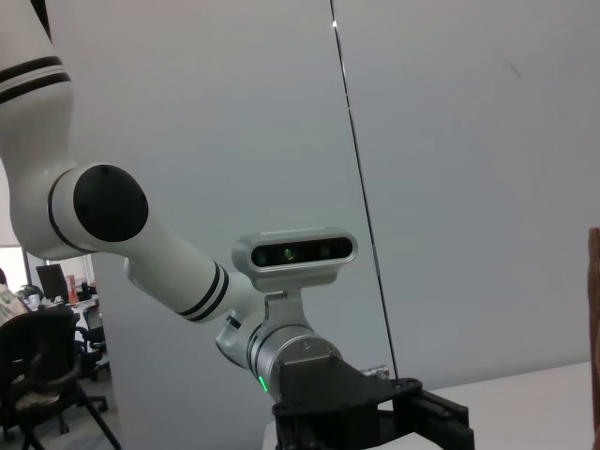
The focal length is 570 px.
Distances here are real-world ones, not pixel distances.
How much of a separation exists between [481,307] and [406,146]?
256 millimetres

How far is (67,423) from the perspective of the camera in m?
3.275

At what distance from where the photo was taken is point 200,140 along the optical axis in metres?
0.825

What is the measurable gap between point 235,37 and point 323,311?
1.368 ft

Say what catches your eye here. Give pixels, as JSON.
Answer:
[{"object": "office chair", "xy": [38, 366]}]

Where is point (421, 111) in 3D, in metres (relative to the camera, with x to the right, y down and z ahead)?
(0.166, -0.166, 0.822)

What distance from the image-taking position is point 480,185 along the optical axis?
820mm

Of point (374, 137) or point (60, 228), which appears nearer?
point (60, 228)

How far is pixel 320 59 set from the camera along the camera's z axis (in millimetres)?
825

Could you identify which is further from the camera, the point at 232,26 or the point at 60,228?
the point at 232,26

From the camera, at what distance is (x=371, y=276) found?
822mm

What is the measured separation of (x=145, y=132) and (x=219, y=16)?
0.654 feet

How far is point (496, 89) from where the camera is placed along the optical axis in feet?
2.689

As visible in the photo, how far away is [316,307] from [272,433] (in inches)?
7.12

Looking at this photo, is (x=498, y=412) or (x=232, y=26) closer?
(x=498, y=412)

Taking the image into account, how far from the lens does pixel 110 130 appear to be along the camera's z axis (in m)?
0.823

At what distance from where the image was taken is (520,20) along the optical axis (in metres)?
0.818

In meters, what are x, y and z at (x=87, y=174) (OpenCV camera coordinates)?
(-0.150, -0.035, 0.391)
